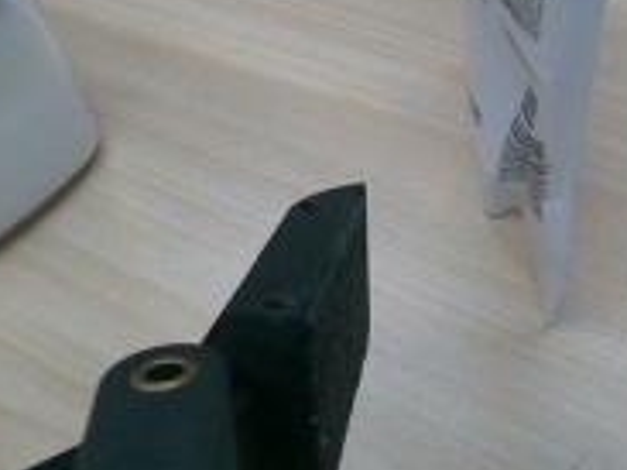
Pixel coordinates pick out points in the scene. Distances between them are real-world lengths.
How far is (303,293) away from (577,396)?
0.320 feet

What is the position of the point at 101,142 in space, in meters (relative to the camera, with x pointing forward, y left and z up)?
(0.232, 0.060, 0.027)

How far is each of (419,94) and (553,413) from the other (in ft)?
0.363

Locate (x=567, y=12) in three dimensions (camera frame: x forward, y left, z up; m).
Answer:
(0.112, -0.040, 0.035)

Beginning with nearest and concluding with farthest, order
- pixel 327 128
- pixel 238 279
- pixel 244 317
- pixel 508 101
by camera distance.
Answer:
pixel 244 317
pixel 508 101
pixel 238 279
pixel 327 128

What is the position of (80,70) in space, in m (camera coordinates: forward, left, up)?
(0.258, 0.073, 0.054)

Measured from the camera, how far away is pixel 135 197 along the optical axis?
21.4 centimetres

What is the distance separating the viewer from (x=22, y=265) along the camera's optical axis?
20.4 cm

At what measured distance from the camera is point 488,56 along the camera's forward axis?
0.510 ft

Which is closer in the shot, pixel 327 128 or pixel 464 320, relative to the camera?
pixel 464 320

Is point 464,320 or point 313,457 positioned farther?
point 464,320

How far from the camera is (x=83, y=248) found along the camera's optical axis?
8.05 inches

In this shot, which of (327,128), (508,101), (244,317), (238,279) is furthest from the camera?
(327,128)

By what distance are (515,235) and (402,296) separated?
1.31 inches

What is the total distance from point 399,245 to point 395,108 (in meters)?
0.054

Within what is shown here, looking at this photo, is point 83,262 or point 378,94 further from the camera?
point 378,94

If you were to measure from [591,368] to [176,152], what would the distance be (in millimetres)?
131

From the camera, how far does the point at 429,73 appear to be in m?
0.231

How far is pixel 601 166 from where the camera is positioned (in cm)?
19.2

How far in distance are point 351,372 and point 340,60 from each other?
0.169 metres

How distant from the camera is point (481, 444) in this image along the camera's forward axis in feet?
0.492

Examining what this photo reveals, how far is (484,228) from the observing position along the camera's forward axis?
0.611 ft

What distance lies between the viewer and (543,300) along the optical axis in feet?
0.540
